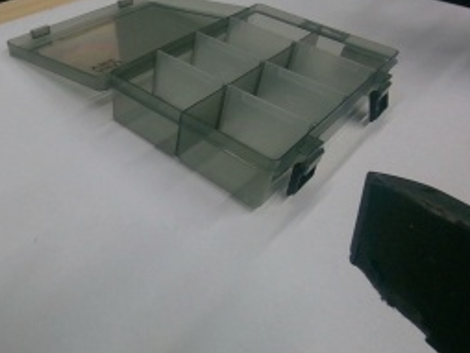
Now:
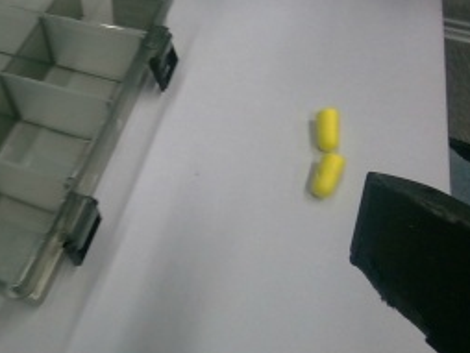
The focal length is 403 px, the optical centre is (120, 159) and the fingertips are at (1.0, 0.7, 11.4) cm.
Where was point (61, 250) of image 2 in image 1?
[291, 169]
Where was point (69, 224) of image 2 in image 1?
[306, 151]
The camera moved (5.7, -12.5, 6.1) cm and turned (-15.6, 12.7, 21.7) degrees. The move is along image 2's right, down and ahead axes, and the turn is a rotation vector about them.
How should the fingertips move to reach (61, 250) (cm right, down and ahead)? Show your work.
In image 1: (291, 169)
Lens distortion: small
Without the rotation = (291, 169) rotated by (15.6, -12.7, -21.7) degrees = (172, 15)
Disparity in y = 15 - 250 = -235 px
Pixels from centre = 15 - 159 = -144 px
Depth = (focal length * move down - pixels from centre * move ahead) / disparity = (403 * (-12.5) - (-144) * 6.1) / (-235) = (-5037.5 - (-878.4)) / (-235) = -4159.1 / (-235) = 17.7 cm
Right of the camera = (x - centre x) * depth / focal length = (61 - 120) * 17.7 / 403 = -2.6 cm
Down from the camera = (y - centre y) * depth / focal length = (250 - 159) * 17.7 / 403 = 4.0 cm
From the fingertips = (right, down, depth) - fingertips = (-2.6, 4.0, 17.7) - (1.0, 0.7, 11.4) = (-3.6, 3.3, 6.3) cm
Between the fingers? no
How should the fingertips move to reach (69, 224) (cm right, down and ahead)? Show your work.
In image 1: (306, 151)
Lens distortion: small
Without the rotation = (306, 151) rotated by (15.6, -12.7, -21.7) degrees = (180, -8)
Disparity in y = -8 - 224 = -232 px
Pixels from centre = -8 - 159 = -167 px
Depth = (focal length * move down - pixels from centre * move ahead) / disparity = (403 * (-12.5) - (-167) * 6.1) / (-232) = (-5037.5 - (-1018.7)) / (-232) = -4018.8 / (-232) = 17.3 cm
Right of the camera = (x - centre x) * depth / focal length = (69 - 120) * 17.3 / 403 = -2.2 cm
Down from the camera = (y - centre y) * depth / focal length = (224 - 159) * 17.3 / 403 = 2.8 cm
From the fingertips = (right, down, depth) - fingertips = (-2.2, 2.8, 17.3) - (1.0, 0.7, 11.4) = (-3.2, 2.1, 5.9) cm
Between the fingers? no
